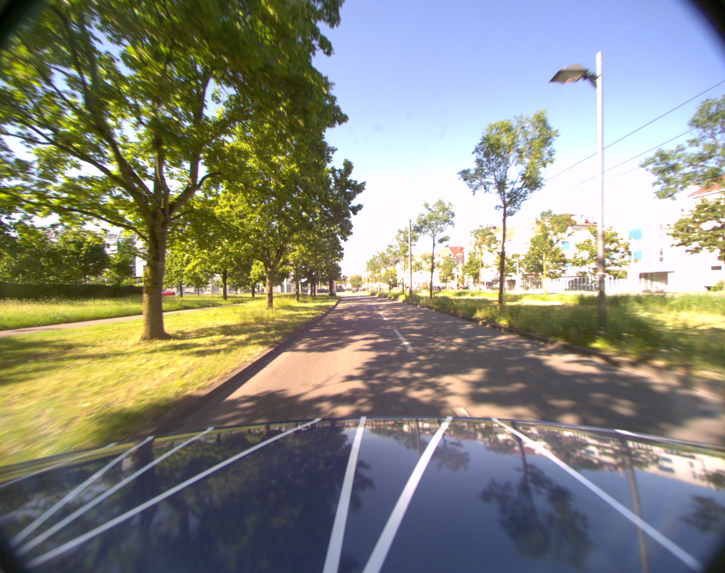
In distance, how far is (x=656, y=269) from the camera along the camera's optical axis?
120 feet

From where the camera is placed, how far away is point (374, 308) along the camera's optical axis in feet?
65.2

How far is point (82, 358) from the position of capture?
609cm

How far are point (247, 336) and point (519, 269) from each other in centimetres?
6592

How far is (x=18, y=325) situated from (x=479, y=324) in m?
18.4

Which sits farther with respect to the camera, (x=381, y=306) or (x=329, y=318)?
(x=381, y=306)

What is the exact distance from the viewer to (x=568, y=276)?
4877 centimetres

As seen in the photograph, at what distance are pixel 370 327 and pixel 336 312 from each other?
25.5 ft

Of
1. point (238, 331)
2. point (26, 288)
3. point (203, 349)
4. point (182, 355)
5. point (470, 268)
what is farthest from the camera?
point (470, 268)

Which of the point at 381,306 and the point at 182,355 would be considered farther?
the point at 381,306

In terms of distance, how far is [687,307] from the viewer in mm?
10466

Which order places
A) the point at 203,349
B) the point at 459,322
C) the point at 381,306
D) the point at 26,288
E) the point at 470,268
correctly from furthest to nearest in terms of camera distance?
the point at 470,268, the point at 26,288, the point at 381,306, the point at 459,322, the point at 203,349

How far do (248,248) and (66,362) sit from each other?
9.15 m

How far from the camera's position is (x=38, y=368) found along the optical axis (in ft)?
17.7

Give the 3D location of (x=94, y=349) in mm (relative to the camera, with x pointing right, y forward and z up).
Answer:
(-7439, 7036, -1669)

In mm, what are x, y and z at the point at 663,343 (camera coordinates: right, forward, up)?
(5557, 4726, -1011)

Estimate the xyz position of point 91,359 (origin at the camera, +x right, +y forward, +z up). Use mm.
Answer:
(-6463, 6045, -1668)

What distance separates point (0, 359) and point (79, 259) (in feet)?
137

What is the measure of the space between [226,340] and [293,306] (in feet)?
41.0

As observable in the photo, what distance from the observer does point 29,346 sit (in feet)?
23.4

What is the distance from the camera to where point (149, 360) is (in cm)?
591

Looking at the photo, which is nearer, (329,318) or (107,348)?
(107,348)

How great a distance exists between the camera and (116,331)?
9414mm
